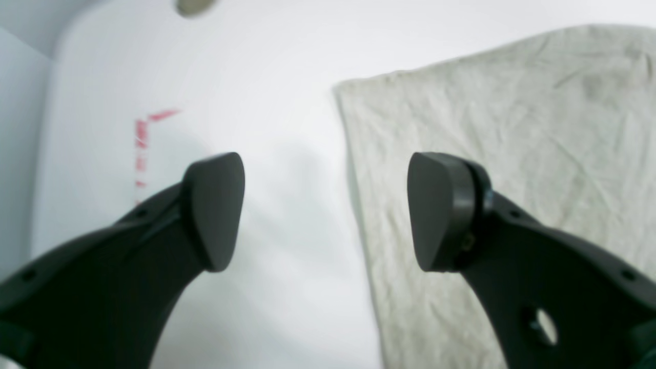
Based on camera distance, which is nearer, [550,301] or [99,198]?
[550,301]

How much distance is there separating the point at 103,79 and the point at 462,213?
0.433 m

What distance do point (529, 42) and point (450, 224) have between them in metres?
0.212

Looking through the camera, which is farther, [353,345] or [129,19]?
[129,19]

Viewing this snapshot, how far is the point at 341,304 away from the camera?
0.638ft

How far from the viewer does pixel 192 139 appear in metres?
0.272

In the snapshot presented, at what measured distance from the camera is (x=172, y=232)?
0.073 m

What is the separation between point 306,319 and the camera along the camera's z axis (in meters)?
0.198

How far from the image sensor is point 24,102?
0.483 metres

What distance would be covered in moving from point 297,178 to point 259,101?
0.089m

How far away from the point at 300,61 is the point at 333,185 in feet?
0.414

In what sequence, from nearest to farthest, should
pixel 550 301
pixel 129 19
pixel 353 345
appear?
pixel 550 301
pixel 353 345
pixel 129 19

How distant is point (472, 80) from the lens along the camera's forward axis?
0.692ft

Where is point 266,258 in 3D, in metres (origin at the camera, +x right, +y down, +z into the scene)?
(-0.053, 0.056, 0.218)

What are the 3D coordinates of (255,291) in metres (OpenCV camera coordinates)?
(-0.060, 0.080, 0.213)

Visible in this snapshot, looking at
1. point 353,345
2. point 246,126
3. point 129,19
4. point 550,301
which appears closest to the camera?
point 550,301

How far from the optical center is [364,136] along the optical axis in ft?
0.730

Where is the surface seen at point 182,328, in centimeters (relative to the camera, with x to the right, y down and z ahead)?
(-12.2, 11.4, 22.3)

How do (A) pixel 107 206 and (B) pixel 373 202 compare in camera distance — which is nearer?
(B) pixel 373 202

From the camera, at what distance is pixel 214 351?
0.210 meters

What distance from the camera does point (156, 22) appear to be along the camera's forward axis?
33.8cm

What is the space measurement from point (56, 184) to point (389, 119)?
369mm

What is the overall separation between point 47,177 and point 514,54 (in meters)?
0.486
